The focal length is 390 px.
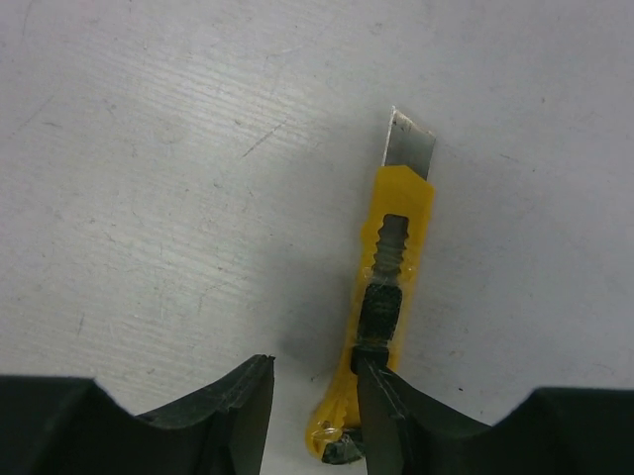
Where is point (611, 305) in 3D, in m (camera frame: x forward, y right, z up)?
(0.155, 0.120, -0.028)

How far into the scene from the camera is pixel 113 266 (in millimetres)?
158

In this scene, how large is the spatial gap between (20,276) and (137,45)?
0.347 ft

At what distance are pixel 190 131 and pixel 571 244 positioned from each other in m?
0.152

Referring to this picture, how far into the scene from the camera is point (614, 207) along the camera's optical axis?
147 millimetres

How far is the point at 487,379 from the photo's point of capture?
0.537 feet

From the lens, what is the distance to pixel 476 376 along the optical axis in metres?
0.164

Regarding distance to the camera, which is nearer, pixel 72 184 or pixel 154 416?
pixel 154 416

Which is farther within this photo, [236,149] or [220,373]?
[220,373]

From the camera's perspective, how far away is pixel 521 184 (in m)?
0.146

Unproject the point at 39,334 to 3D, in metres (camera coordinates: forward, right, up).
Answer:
(0.166, -0.119, -0.043)

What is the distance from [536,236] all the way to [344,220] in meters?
0.075

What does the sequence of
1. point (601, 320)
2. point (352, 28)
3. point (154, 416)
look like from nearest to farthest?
point (154, 416), point (352, 28), point (601, 320)

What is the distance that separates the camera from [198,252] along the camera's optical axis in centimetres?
15.6

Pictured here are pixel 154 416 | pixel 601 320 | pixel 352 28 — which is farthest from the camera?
pixel 601 320

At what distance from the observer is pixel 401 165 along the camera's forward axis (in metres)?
0.145

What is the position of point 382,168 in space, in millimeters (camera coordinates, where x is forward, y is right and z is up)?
(140, 24, 24)

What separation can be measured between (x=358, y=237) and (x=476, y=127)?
0.196ft

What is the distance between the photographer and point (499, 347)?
0.161 m

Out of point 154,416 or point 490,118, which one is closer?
point 154,416

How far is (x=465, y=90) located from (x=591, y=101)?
46 millimetres

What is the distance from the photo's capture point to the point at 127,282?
0.159 metres

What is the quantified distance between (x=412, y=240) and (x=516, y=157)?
5.0 centimetres
